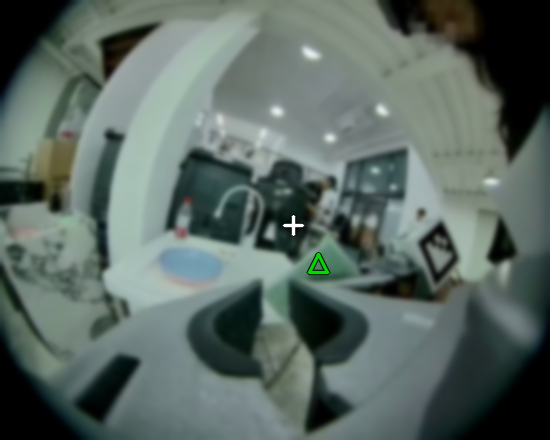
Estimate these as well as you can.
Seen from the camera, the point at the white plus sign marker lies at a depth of 1.20 m.
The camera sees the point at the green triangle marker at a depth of 0.15 m.
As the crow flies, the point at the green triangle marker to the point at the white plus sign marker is 1.06 m.
